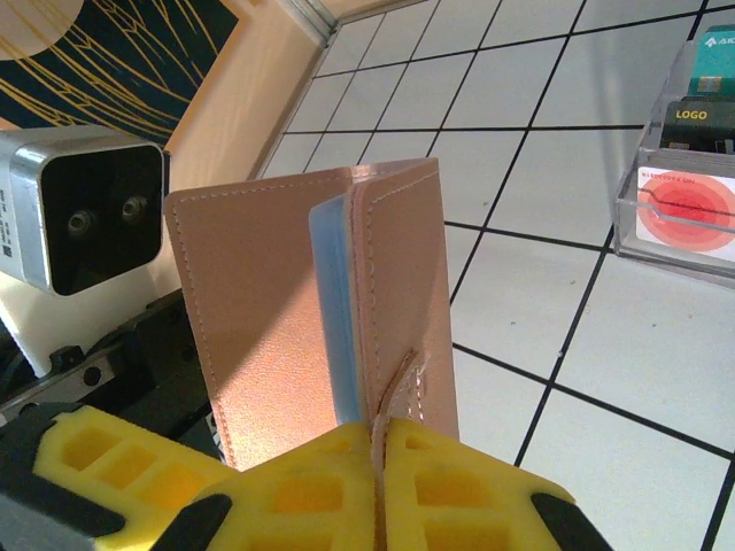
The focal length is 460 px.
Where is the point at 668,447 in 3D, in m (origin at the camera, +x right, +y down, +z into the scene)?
(0.166, 0.091, 0.246)

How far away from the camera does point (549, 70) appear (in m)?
0.405

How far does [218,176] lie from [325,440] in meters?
0.707

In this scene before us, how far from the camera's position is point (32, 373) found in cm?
15.4

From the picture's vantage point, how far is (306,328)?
136mm

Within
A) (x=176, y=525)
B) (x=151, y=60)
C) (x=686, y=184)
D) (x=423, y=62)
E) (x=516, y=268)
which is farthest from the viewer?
(x=151, y=60)

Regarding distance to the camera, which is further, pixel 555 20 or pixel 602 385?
pixel 555 20

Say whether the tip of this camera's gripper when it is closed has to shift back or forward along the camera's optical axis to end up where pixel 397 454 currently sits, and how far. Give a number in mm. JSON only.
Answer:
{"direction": "back", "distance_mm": 18}

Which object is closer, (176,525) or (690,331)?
(176,525)

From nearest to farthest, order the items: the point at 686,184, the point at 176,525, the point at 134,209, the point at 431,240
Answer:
the point at 176,525
the point at 431,240
the point at 134,209
the point at 686,184

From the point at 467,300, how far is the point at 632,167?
149 millimetres

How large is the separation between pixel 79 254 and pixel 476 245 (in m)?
0.306

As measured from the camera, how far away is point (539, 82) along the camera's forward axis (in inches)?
16.05

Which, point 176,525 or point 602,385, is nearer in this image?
point 176,525

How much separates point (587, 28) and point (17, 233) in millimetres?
451

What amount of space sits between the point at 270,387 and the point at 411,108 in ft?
1.446

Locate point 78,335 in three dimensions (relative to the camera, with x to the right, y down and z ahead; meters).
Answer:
(-0.097, 0.019, 0.152)

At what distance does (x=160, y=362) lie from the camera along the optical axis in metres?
0.156

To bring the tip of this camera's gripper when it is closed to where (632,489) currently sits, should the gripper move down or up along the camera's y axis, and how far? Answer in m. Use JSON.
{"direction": "down", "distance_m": 0.082}

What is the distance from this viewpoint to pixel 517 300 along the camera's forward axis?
1.106 ft

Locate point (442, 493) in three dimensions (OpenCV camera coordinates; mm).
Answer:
(12, 33, 71)

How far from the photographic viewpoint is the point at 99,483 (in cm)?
8.9

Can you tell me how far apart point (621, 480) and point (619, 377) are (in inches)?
2.32

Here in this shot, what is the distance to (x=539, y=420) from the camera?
0.294m

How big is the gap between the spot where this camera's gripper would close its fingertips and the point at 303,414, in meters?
0.051

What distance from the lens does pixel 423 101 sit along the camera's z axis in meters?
0.502

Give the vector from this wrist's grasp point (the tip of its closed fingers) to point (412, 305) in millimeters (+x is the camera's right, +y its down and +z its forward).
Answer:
(9, -28, 13)
